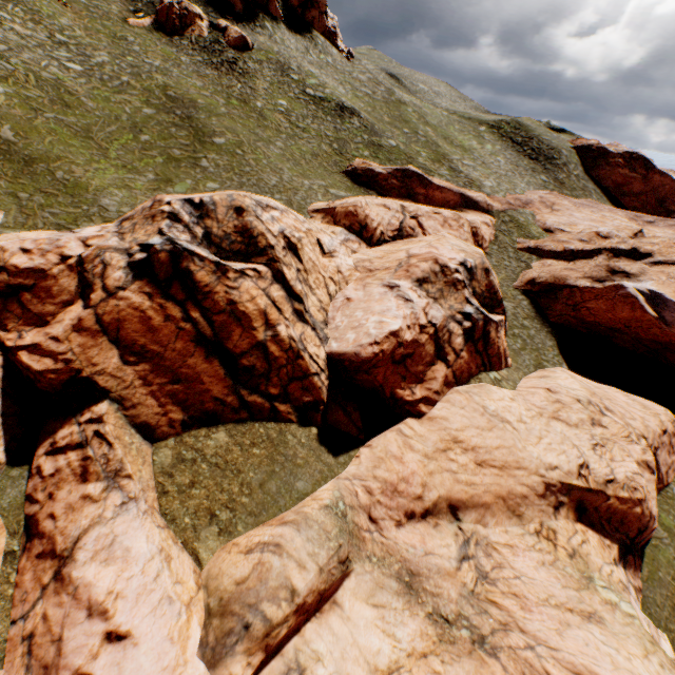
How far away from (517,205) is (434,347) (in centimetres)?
3389

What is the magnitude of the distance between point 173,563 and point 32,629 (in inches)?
162

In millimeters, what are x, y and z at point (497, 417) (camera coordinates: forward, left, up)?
(18984, -8988, -4479)

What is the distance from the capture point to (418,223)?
31.4 meters

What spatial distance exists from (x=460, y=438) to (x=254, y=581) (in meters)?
11.7

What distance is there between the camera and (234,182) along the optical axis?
2891cm

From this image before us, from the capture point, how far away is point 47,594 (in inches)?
435

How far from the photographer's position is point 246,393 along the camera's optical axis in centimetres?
1680

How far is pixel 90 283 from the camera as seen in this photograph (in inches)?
583

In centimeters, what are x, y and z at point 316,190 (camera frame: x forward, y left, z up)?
(3281, 200, 1430)

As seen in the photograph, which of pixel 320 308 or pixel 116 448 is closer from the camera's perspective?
pixel 116 448

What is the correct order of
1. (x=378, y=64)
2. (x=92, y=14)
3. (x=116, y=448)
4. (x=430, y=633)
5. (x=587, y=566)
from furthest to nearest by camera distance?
(x=378, y=64)
(x=92, y=14)
(x=587, y=566)
(x=116, y=448)
(x=430, y=633)

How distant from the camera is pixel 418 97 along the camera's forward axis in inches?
2815

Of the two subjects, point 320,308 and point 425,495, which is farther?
point 320,308

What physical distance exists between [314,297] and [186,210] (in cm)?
828

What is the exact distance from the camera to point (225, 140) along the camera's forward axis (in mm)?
31969

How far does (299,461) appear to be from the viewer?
1655 centimetres

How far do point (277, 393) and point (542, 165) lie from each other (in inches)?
2419

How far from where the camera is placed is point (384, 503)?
15984mm

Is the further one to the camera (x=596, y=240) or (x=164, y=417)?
(x=596, y=240)

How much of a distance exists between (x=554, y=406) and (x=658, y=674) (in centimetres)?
1221

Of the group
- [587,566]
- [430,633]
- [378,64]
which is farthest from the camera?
[378,64]

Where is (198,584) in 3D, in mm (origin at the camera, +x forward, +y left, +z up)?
(12266, 5040, -8988)
